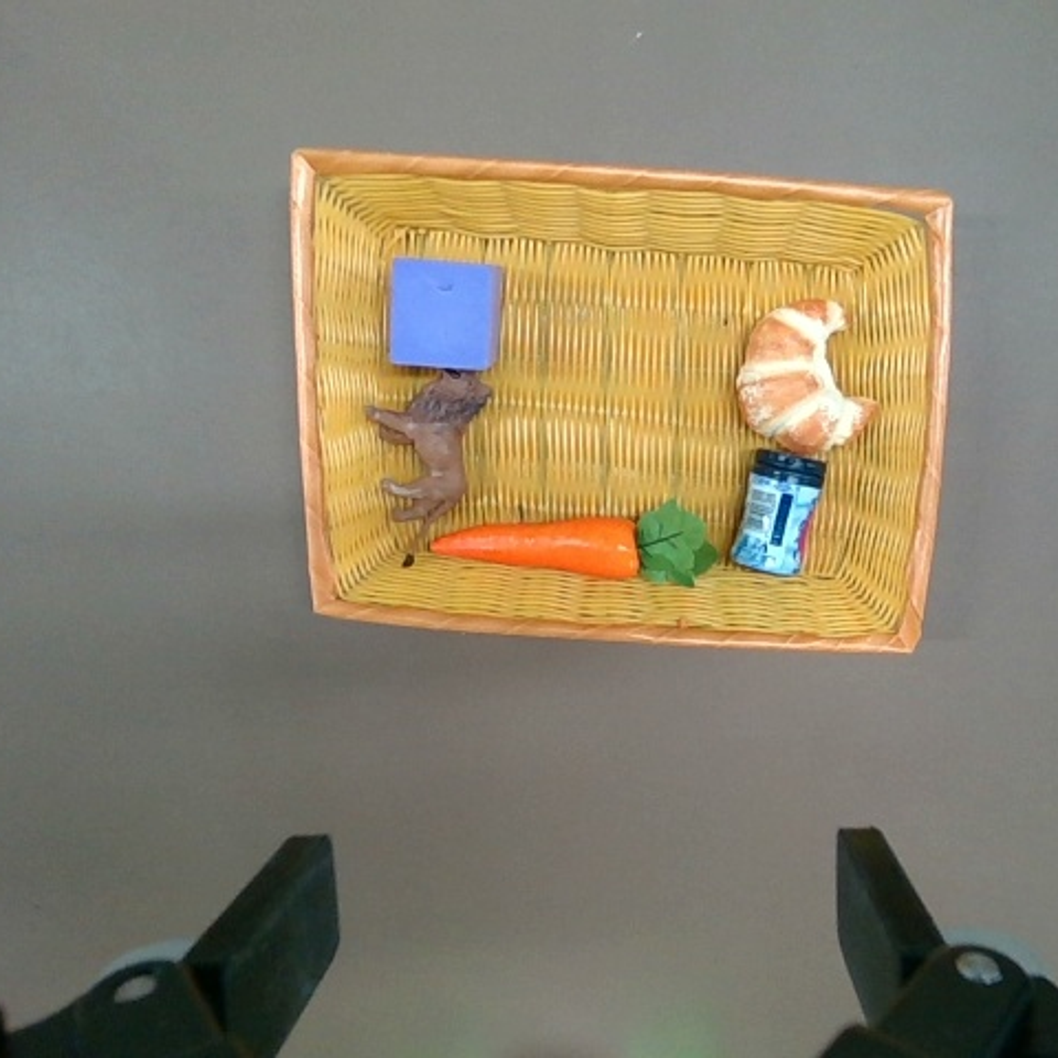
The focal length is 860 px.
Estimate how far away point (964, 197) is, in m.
0.554
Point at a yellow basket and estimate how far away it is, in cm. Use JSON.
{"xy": [644, 274], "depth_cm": 55.9}
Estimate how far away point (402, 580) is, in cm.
56.1
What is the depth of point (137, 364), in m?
0.565
